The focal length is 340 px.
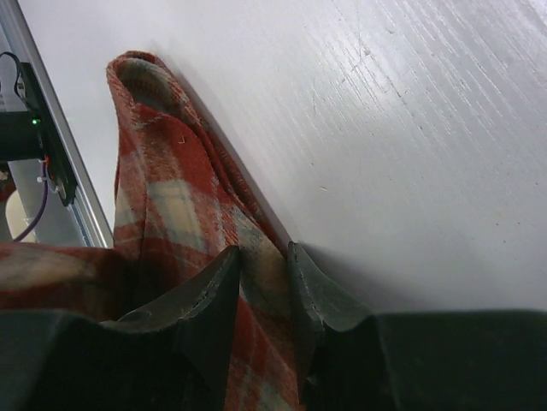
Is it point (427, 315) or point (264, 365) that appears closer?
point (427, 315)

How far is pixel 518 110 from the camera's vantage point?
0.078 m

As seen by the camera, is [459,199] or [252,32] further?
[252,32]

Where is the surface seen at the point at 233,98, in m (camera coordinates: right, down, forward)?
(-0.019, -0.050, 0.154)

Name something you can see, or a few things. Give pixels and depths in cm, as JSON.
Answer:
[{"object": "plaid skirt", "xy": [180, 215], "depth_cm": 17.6}]

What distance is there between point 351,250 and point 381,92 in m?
0.056

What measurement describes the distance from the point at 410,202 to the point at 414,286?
28 mm

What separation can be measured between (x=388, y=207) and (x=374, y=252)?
0.017 metres

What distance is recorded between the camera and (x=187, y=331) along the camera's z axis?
0.063 meters

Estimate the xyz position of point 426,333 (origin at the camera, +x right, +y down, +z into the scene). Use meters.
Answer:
(0.015, 0.012, 0.032)

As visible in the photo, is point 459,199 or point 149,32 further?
point 149,32

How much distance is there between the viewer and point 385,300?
0.118 meters

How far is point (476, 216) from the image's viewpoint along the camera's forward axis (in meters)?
0.090

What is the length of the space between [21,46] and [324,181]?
0.502 meters

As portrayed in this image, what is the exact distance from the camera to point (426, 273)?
105 mm

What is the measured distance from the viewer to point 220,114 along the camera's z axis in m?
0.164

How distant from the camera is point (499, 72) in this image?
3.12 inches

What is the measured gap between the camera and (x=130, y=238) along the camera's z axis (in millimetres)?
203
